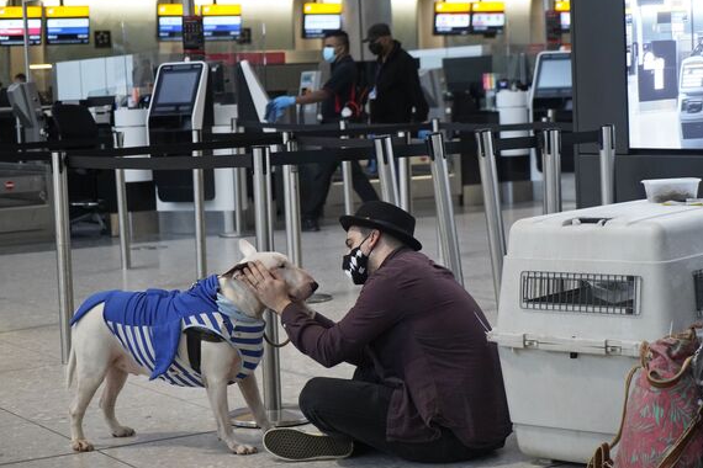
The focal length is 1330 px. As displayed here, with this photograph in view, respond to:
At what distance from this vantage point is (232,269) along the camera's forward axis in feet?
14.3

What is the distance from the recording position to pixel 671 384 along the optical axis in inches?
138

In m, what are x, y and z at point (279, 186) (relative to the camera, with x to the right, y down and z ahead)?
(-0.70, -0.46, 12.93)

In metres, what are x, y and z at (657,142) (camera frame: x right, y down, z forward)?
(1.49, -0.45, 6.47)

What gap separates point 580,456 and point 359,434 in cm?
69

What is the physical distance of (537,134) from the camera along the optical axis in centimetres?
622

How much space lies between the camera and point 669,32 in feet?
20.7

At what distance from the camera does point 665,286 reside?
3802 millimetres

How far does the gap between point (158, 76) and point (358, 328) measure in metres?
8.66

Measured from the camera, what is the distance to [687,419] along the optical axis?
11.5 feet

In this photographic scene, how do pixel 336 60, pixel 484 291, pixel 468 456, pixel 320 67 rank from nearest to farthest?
pixel 468 456
pixel 484 291
pixel 336 60
pixel 320 67

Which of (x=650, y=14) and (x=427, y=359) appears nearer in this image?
(x=427, y=359)

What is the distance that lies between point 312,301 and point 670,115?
8.29 ft

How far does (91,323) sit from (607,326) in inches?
66.7

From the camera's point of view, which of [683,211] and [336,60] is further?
[336,60]

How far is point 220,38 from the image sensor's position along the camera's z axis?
85.1 feet

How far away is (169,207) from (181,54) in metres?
2.19

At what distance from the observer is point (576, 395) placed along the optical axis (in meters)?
4.01

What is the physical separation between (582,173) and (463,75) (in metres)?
10.1

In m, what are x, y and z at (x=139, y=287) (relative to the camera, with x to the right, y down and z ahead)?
(-1.41, 0.36, 8.87)

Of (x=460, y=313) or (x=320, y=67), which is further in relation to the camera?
(x=320, y=67)

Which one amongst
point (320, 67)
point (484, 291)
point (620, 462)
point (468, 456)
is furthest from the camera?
point (320, 67)

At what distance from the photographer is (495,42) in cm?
2888
